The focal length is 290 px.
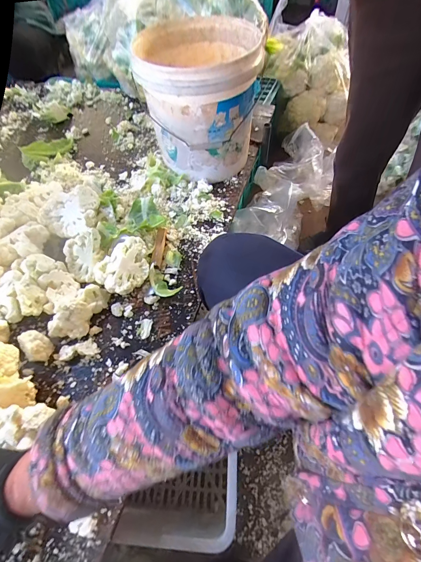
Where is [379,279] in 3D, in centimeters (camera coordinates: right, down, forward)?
(8.9, -0.1, 15.5)

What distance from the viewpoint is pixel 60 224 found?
2.050 feet

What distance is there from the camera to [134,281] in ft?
1.82

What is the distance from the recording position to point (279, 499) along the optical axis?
26.09 inches

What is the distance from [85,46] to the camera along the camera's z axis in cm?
111.5

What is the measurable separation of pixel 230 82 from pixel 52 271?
0.49 metres

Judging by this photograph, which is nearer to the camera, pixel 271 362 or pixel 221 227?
pixel 271 362

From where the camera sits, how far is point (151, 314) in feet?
1.80

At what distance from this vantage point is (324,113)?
50.79 inches

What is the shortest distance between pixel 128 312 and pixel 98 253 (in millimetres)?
147

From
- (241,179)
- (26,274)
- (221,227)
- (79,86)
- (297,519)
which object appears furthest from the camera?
(79,86)

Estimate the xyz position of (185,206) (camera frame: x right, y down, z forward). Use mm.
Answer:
(-59, -175, 688)

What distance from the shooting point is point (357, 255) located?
17.5cm

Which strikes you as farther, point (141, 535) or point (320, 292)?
point (141, 535)

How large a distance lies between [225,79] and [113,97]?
23.84 inches

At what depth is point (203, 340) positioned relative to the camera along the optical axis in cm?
23.6

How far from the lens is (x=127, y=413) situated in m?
0.24

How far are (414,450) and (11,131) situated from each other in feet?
3.87

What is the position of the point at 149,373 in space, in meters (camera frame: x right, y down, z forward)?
(-0.053, 0.079, 0.252)

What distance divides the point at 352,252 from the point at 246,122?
0.57m

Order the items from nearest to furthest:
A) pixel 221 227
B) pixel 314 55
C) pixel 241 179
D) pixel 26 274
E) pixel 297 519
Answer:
pixel 297 519 < pixel 26 274 < pixel 221 227 < pixel 241 179 < pixel 314 55

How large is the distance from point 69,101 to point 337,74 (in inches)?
44.23

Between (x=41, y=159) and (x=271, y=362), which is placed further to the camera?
(x=41, y=159)
